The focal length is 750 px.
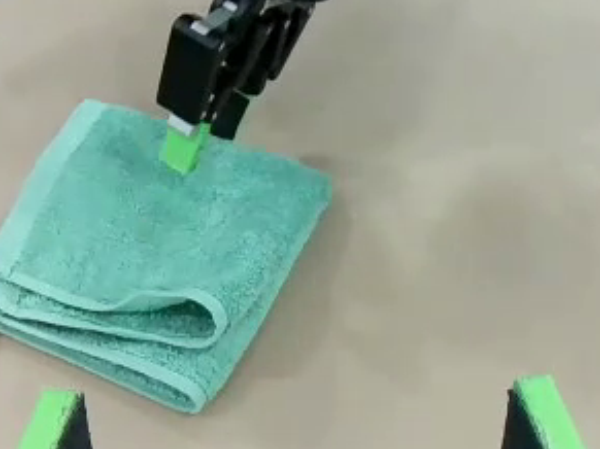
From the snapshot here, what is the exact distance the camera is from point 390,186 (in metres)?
0.500

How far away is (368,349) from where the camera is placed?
1.378 ft

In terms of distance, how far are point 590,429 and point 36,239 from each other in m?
0.346

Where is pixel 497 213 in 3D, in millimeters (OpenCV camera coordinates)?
(132, -7, 489)

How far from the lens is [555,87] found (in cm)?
57.6

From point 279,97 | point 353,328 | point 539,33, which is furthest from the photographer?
point 539,33

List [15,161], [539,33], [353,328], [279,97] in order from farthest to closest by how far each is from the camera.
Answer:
[539,33], [279,97], [15,161], [353,328]

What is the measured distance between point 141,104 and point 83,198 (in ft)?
0.365

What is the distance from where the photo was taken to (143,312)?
41.4cm

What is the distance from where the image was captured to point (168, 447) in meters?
0.376

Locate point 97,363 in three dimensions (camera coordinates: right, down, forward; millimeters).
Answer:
(-111, 77, 397)

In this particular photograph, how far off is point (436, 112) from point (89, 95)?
0.854ft

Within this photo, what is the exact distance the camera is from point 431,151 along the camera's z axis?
52.3cm

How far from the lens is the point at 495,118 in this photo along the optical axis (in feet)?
1.803

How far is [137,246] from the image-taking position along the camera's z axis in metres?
0.450

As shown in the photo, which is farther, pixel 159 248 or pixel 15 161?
pixel 15 161

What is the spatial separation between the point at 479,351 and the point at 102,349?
0.213m

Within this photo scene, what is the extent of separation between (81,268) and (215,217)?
89 millimetres

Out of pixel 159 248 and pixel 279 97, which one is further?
pixel 279 97

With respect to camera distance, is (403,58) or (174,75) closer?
(174,75)

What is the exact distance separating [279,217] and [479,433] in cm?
17.7

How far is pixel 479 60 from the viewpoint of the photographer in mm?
591

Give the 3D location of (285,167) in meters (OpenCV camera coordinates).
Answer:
(-0.009, -0.036, 0.479)
